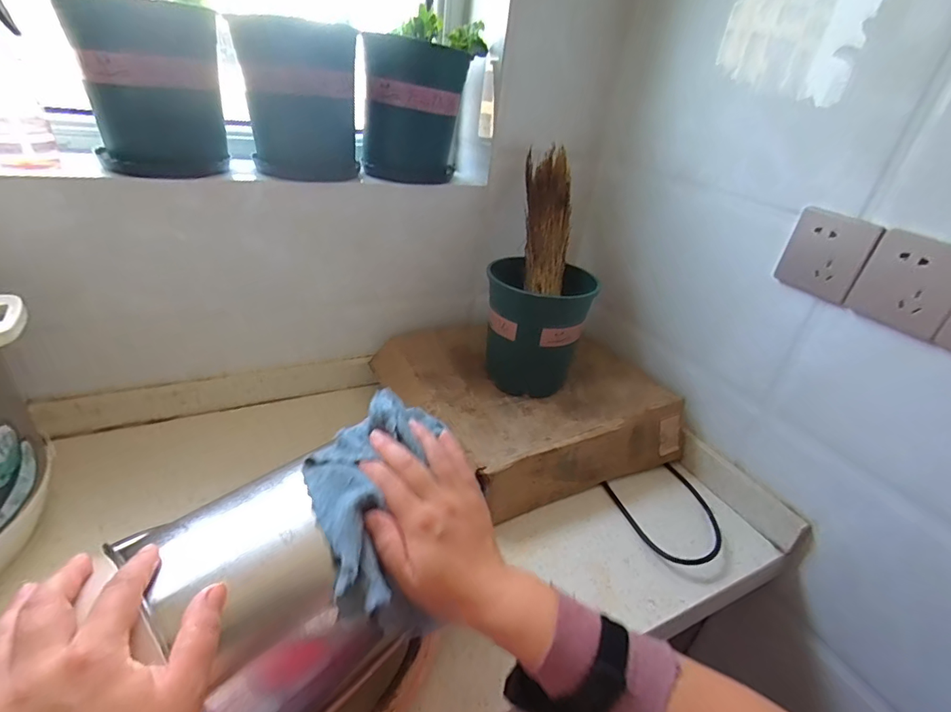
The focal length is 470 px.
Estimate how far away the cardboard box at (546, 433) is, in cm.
75.5
